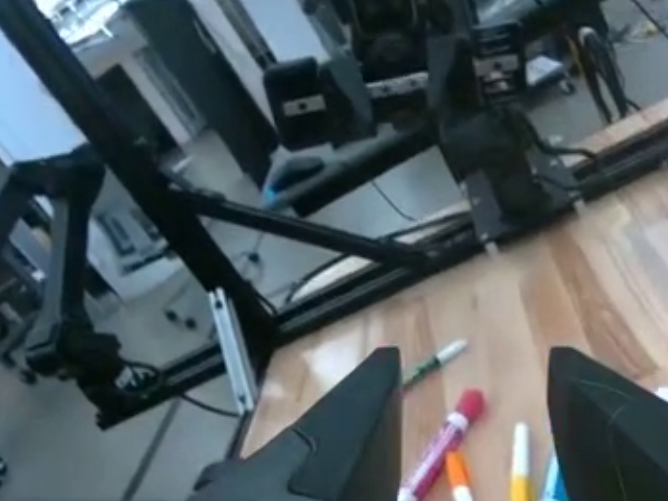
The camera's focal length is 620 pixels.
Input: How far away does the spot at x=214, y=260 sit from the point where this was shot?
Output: 75 cm
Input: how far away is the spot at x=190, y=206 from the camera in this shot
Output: 72 cm
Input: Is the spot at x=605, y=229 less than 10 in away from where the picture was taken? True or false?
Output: false
